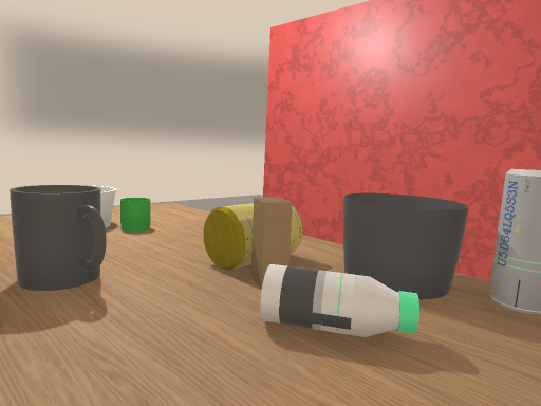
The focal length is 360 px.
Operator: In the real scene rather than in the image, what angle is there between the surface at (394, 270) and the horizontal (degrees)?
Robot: 84
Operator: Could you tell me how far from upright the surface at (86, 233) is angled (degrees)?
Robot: 1
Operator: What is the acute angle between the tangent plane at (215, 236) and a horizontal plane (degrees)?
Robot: 90
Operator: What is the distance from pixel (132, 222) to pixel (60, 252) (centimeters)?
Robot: 24
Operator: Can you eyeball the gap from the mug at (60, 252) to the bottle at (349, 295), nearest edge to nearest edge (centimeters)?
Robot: 16
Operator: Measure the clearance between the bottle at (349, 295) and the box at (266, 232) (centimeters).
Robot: 4
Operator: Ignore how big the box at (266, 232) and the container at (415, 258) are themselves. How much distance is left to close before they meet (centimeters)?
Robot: 7
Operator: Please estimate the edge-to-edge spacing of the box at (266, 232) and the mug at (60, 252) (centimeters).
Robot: 15
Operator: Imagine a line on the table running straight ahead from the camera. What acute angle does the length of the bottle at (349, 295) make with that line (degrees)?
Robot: 76
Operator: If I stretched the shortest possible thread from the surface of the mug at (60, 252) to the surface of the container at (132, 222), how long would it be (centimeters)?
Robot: 17
